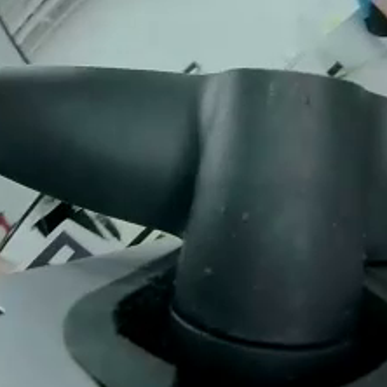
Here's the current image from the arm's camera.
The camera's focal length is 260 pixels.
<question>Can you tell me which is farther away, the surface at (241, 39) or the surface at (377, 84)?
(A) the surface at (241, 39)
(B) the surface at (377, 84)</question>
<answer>A</answer>
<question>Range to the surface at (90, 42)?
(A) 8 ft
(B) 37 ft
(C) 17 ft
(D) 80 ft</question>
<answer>A</answer>
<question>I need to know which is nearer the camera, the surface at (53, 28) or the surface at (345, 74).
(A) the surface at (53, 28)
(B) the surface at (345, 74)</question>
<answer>B</answer>
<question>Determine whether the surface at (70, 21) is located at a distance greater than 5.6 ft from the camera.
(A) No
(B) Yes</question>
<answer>B</answer>
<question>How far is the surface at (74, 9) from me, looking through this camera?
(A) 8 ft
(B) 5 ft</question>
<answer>A</answer>
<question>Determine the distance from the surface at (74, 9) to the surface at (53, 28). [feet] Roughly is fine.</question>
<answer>1 ft.</answer>
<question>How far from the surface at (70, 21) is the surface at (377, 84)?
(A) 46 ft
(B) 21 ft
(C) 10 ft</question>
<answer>C</answer>
